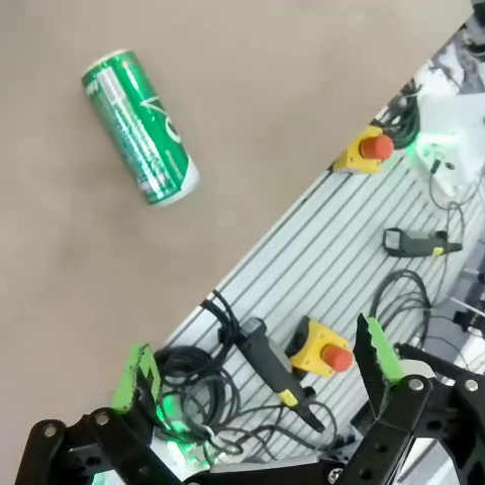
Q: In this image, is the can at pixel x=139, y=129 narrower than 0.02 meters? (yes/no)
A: no
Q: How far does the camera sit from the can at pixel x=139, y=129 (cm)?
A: Around 27.7 centimeters.
